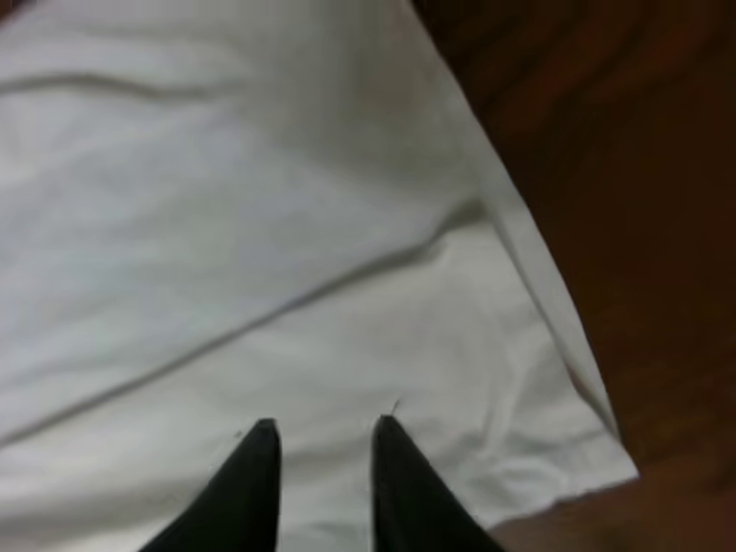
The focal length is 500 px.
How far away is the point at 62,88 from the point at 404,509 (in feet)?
0.858

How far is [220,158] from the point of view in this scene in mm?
232

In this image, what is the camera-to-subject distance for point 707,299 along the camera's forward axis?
0.741ft

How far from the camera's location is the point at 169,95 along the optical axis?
23.1cm

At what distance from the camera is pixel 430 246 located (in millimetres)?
230

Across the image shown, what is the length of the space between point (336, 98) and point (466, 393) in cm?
14.7

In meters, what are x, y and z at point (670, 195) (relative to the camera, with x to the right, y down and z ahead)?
(0.131, -0.035, 0.225)

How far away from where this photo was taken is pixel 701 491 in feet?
0.746

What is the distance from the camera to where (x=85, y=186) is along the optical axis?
23.4 cm

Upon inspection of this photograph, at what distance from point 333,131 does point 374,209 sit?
4.1cm

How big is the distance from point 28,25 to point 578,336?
0.997ft

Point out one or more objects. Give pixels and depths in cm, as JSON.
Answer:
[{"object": "fabric", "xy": [223, 261], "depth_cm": 23.3}]

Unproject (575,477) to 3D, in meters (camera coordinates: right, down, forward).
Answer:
(0.092, 0.090, 0.229)

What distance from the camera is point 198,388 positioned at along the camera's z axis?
0.235 meters

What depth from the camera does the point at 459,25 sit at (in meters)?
0.227
